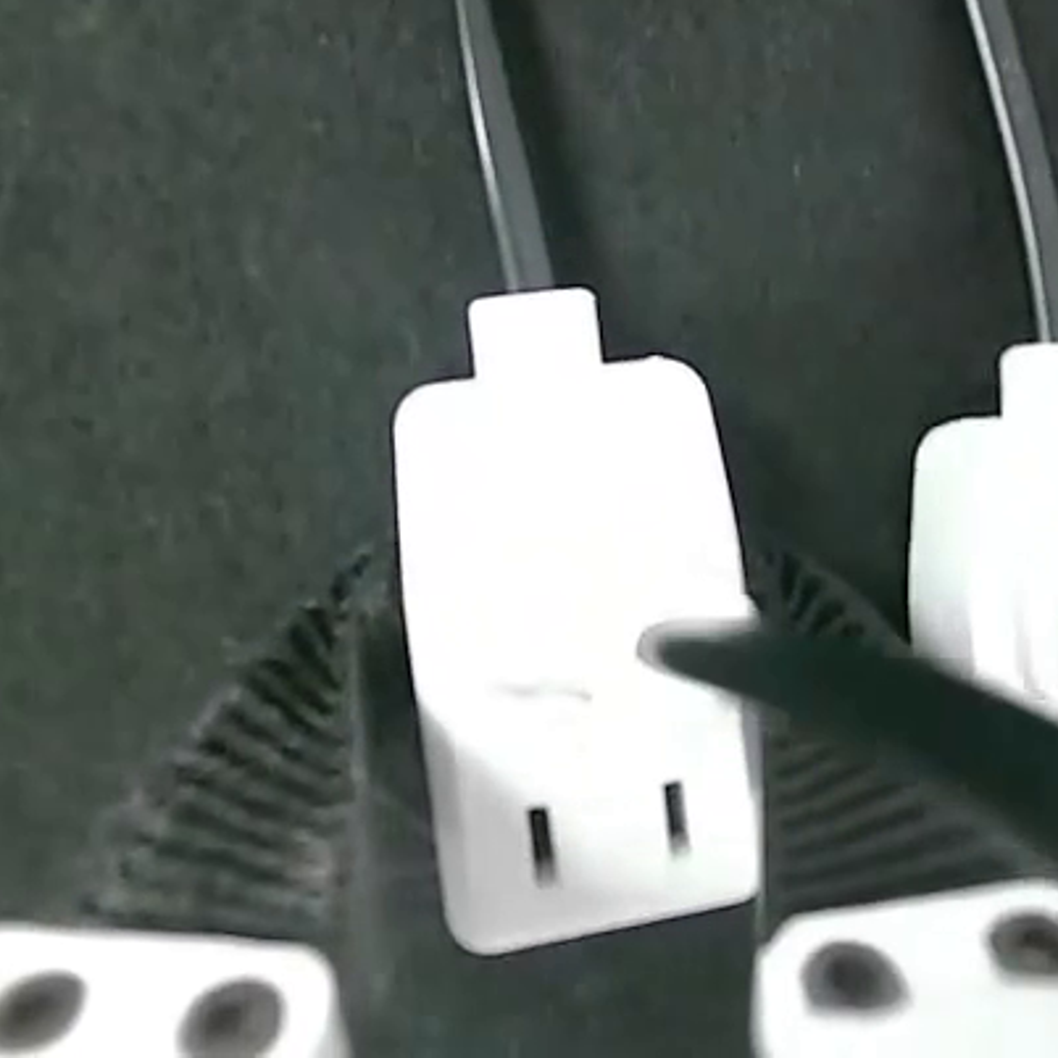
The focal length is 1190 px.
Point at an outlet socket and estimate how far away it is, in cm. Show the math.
Position in the image: (575, 704)
Endpoints: (532, 293), (622, 928)
Span in the image = sqrt((622 - 532)**2 + (928 - 293)**2) = 641 px
True span ~ 5.3 cm
Depth = focal length * true span / span in the image = 1190 * 5.3 / 641 = 9.8 cm
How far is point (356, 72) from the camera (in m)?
0.114
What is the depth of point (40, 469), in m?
0.111
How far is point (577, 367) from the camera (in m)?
0.101
